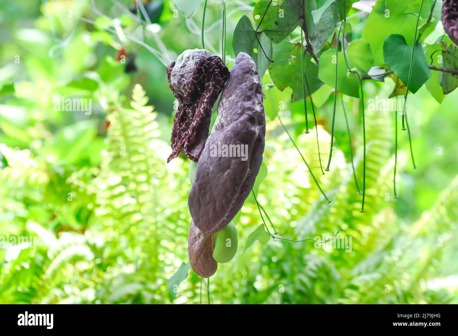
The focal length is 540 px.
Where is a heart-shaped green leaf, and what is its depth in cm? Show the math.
Location: (252, 44)
Endpoints: (237, 23), (267, 66)
Size in pixels = √((267 − 237)² + (66 − 23)²) = 52 px
Real size ≈ 5.6 cm
Depth = focal length × real size / size in pixels = 540 × 5.6 / 52 = 58.2 cm
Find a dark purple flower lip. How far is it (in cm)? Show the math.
Location: (194, 98)
Endpoints: (186, 155), (201, 50)
Size in pixels = √((201 − 186)² + (155 − 50)²) = 106 px
Real size ≈ 10.0 cm
Depth = focal length × real size / size in pixels = 540 × 10.0 / 106 = 50.9 cm
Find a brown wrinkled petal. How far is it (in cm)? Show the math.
Location: (230, 130)
Endpoints: (210, 232), (252, 59)
Size in pixels = √((252 − 210)² + (232 − 59)²) = 178 px
Real size ≈ 15.2 cm
Depth = focal length × real size / size in pixels = 540 × 15.2 / 178 = 46.1 cm
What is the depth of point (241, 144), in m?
0.452
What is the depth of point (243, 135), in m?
0.451
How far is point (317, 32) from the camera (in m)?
0.560
